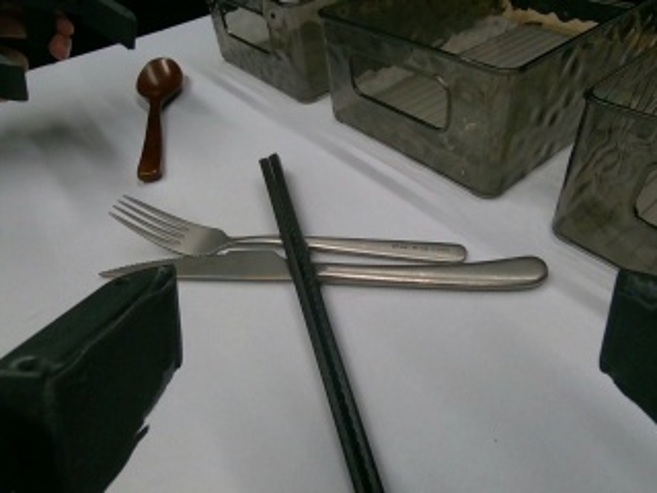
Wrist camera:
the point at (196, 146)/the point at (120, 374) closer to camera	point at (120, 374)
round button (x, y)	not found
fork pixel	(220, 241)
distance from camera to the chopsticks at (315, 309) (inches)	8
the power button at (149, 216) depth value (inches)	power button not visible
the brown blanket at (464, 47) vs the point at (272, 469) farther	no brown blanket in this image
